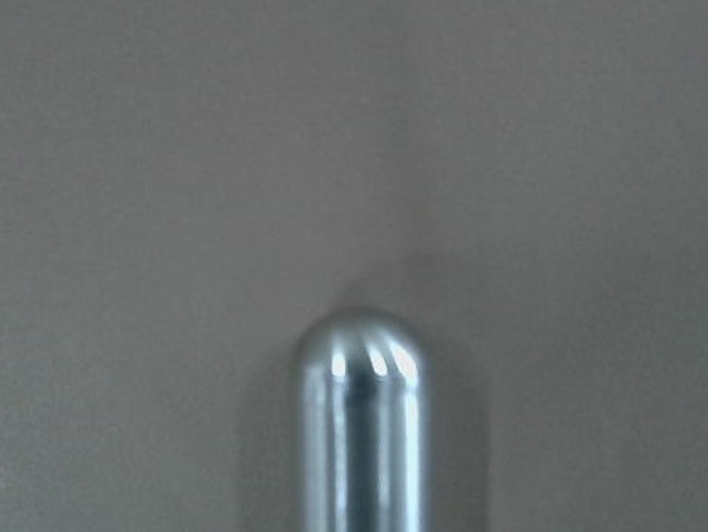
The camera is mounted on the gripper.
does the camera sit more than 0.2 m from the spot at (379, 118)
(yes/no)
no
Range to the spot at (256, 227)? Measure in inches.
Roughly 5.5 in.
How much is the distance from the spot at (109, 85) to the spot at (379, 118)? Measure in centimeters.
That's roughly 5.0 cm.
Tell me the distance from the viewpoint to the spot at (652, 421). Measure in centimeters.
Roughly 15.1 cm from the viewpoint.
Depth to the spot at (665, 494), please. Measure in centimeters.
About 15.4 cm from the camera.
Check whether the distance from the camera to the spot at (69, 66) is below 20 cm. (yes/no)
yes
